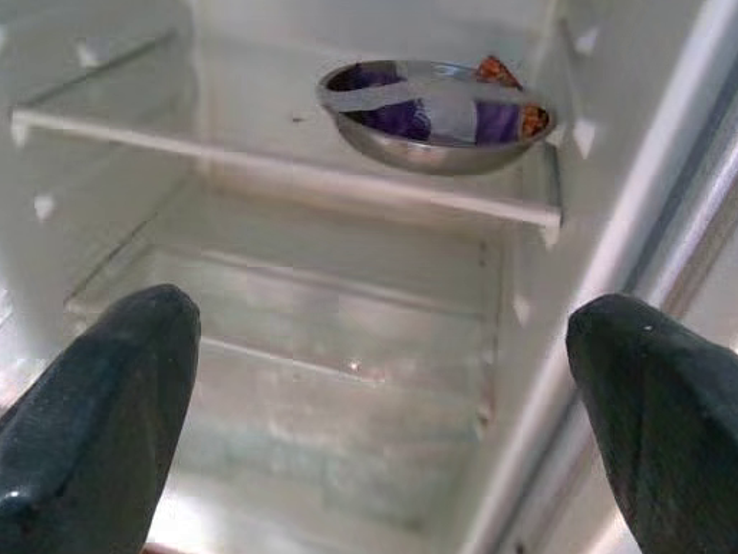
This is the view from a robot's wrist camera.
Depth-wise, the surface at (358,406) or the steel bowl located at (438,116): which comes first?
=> steel bowl located at (438,116)
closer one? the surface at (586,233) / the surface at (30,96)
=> surface at (586,233)
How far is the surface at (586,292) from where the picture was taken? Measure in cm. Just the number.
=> 29.5
